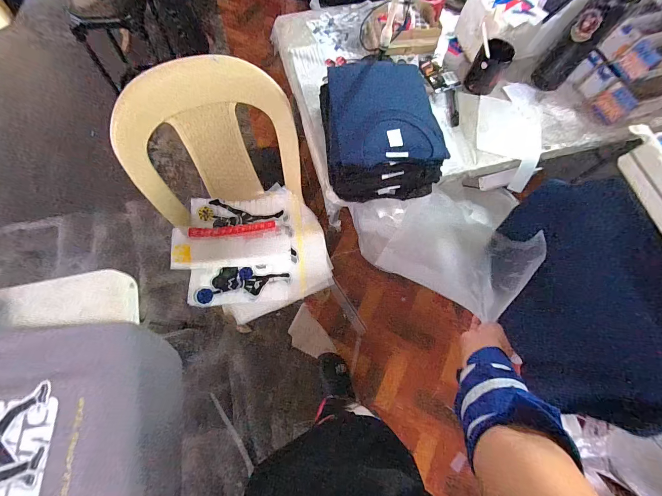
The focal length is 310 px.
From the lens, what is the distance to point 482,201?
1.097m

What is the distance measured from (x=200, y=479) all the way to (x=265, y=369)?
0.441 meters

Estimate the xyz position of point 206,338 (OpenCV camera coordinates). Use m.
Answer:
(-0.533, 0.390, 1.312)

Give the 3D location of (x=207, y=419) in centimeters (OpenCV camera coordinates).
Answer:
(-49.8, 69.5, 123.7)

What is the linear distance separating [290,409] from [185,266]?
0.752 m

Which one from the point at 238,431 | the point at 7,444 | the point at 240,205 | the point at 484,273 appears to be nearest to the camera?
the point at 7,444

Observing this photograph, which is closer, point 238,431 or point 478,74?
point 478,74

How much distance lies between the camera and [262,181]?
1.029 m

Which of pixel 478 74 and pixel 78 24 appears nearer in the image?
pixel 478 74

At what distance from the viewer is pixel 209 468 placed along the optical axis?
1181 mm

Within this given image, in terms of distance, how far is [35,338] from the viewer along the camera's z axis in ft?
1.869

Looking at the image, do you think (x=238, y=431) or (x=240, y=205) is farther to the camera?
(x=238, y=431)

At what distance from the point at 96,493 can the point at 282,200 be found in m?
0.810

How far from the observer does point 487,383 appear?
404 mm

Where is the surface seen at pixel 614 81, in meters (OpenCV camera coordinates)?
(0.731, -0.429, 0.788)

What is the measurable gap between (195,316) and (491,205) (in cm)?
125.5

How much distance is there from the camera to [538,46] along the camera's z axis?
840mm

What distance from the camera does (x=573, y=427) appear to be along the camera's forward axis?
3.463 feet

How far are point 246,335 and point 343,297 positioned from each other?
0.461m

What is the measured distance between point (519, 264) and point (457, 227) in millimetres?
175

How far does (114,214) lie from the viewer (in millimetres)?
1510

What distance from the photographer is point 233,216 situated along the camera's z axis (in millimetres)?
1046

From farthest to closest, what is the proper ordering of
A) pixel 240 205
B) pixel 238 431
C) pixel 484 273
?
pixel 238 431 > pixel 240 205 > pixel 484 273
